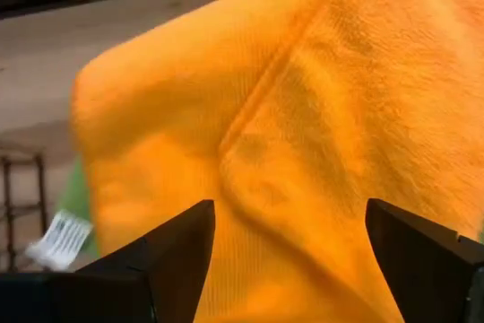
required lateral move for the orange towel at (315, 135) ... right
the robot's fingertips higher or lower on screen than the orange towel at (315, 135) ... lower
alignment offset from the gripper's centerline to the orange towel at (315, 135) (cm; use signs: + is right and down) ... [1, -2]
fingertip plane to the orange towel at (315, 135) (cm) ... 3
